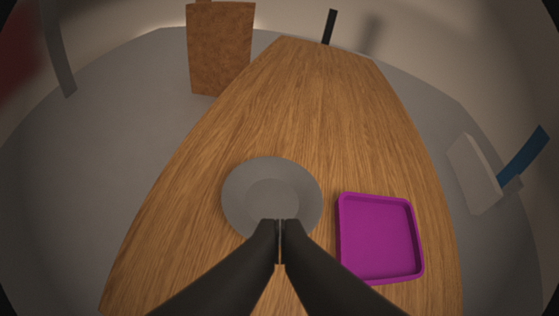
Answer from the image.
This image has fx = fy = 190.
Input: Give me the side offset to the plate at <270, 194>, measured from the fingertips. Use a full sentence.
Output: The off-center distance of the plate at <270, 194> from the gripper centerline is 1.4cm left.
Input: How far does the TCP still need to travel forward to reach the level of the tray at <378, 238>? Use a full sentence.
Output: Along the gripper's pointing direction, the tray at <378, 238> lies ahead of the fingertips by 13.3cm.
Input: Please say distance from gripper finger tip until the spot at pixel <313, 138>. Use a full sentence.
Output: The straight-line distance between the gripper tips and the spot at pixel <313, 138> is 28.4cm.
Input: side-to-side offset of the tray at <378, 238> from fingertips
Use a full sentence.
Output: For the fingers to line up with the tray at <378, 238>, the hand should shift 14.8cm right.
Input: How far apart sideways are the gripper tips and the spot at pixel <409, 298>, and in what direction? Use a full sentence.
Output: To be in line with the spot at pixel <409, 298>, the fingertips should slide 19.1cm right.
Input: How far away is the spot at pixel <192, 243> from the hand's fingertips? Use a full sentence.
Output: The gap between the jaw tips and the spot at pixel <192, 243> is about 16.0cm.
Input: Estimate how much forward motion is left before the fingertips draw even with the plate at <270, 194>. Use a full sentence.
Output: The forward distance from the fingertips along the gripper's axis to the plate at <270, 194> is 16.1cm.
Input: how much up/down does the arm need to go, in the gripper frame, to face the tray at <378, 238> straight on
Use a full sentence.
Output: In the tool frame, the tray at <378, 238>'s up/down displacement from the approach line is 7.5cm down.
